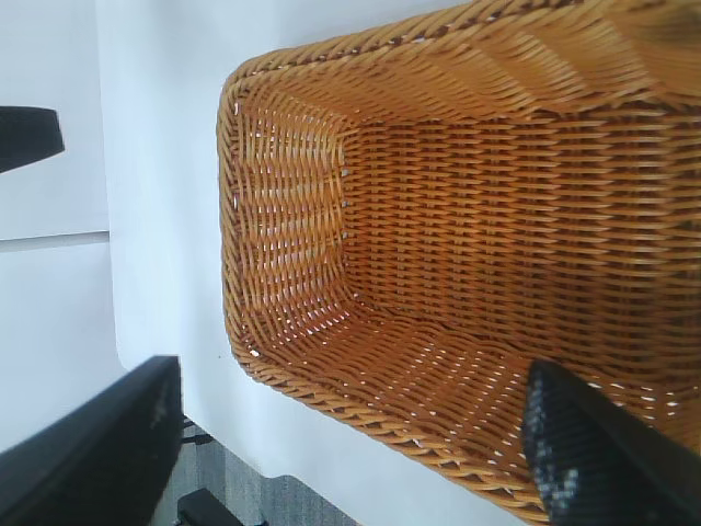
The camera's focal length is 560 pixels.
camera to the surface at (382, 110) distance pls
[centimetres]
32.5 centimetres

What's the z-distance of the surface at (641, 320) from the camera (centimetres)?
25.3 centimetres

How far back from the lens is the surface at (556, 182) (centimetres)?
27.6 centimetres

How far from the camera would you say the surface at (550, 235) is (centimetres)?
28.0 centimetres

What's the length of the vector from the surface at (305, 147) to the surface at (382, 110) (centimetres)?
6.5 centimetres

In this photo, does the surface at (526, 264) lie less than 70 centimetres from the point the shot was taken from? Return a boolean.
true

